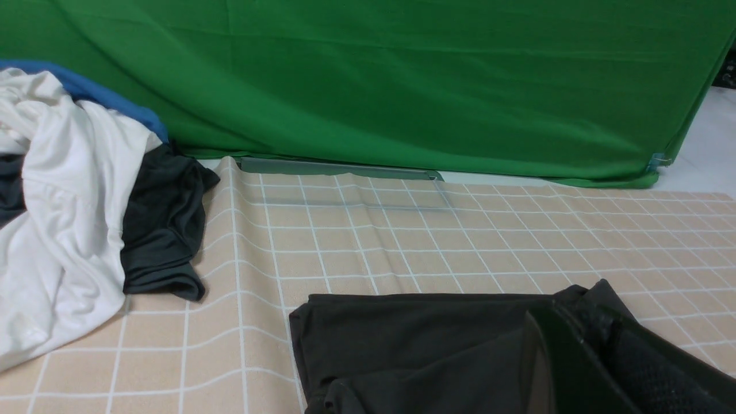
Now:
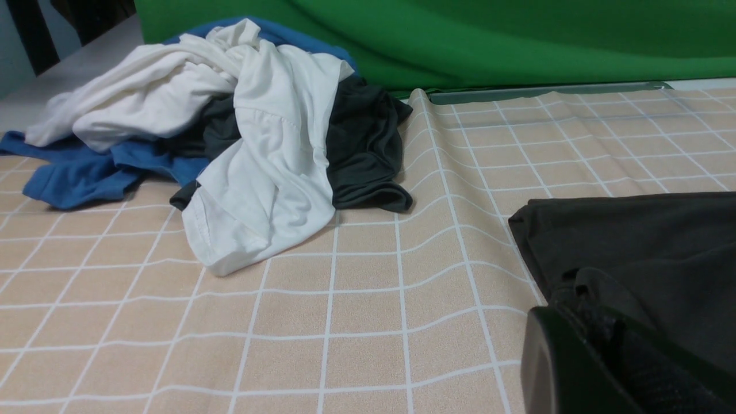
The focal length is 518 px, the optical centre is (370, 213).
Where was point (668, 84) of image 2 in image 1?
[440, 174]
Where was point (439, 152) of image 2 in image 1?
[238, 237]
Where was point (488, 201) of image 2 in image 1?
[276, 291]
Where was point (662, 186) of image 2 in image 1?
[416, 283]
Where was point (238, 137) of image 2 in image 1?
[24, 209]
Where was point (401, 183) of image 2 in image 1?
[198, 265]
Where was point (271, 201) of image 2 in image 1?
[55, 285]
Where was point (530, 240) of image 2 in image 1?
[303, 340]
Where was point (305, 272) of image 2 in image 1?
[86, 371]
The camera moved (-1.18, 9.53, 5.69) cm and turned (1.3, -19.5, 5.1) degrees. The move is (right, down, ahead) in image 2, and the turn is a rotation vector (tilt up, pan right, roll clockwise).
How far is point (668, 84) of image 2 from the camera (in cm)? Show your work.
Match in image 1: (440, 174)
Lens distortion: small
Without the rotation = (440, 174) rotated by (-1.3, 19.5, -5.1) degrees = (632, 167)
Parallax in y = 167 - 84 = 83 px
Pixels from centre = 167 - 213 = -46 px
Depth = (focal length × move down - pixels from centre × move ahead) / parallax = (518 × 9.53 - (-46) × 5.69) / 83 = (4936.54 - (-261.74)) / 83 = 5198.28 / 83 = 62.6 cm
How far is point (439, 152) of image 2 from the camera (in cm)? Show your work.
Match in image 1: (238, 237)
Lens distortion: small
Without the rotation = (238, 237) rotated by (-1.3, 19.5, -5.1) degrees = (420, 252)
Parallax in y = 252 - 152 = 100 px
Pixels from centre = 252 - 213 = 39 px
Depth = (focal length × move down - pixels from centre × move ahead) / parallax = (518 × 9.53 - 39 × 5.69) / 100 = (4936.54 - 221.91) / 100 = 4714.63 / 100 = 47.1 cm
